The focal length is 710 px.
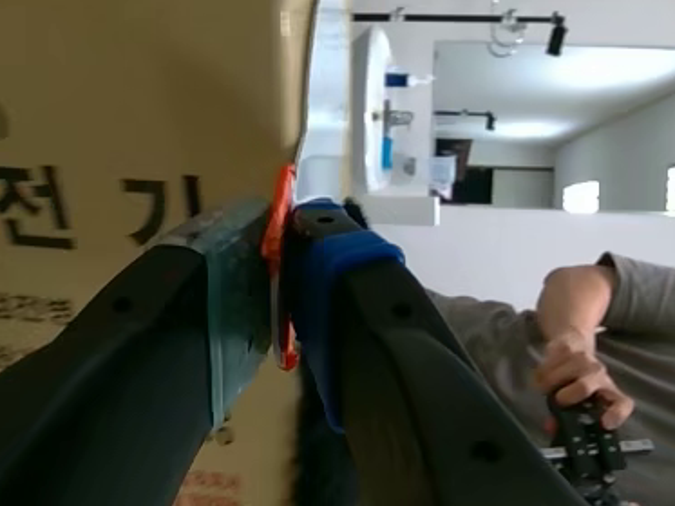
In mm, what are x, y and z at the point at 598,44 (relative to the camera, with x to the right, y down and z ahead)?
(869, -697, 2297)

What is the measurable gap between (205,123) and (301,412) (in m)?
0.07

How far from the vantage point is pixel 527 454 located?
6.8cm

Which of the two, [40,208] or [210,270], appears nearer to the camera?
[210,270]

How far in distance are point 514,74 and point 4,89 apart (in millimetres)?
2608

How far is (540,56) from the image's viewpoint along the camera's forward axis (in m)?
2.41

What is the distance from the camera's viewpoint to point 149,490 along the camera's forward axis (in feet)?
0.28

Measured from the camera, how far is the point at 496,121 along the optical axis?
2.77 m

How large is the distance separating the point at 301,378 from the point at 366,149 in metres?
2.07

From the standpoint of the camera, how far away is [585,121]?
2.73 meters

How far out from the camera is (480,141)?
2753 mm

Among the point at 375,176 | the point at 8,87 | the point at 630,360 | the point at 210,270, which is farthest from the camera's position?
the point at 375,176

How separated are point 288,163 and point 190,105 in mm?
20

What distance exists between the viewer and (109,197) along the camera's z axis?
13.5cm

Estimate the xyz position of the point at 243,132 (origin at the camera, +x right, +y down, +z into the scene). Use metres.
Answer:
(-0.017, -0.021, 0.124)

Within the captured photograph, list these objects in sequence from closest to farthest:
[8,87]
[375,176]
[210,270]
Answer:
[210,270] → [8,87] → [375,176]

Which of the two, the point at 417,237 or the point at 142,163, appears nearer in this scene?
the point at 142,163

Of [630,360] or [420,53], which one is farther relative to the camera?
[420,53]

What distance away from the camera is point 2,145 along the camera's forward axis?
0.432 ft

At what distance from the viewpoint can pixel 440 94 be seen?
2.77 m

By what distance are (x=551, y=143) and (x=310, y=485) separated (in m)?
2.73

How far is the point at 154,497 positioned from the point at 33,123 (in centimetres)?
7.4

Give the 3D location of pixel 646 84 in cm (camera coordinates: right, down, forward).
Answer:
(110.3, -60.3, 245.8)
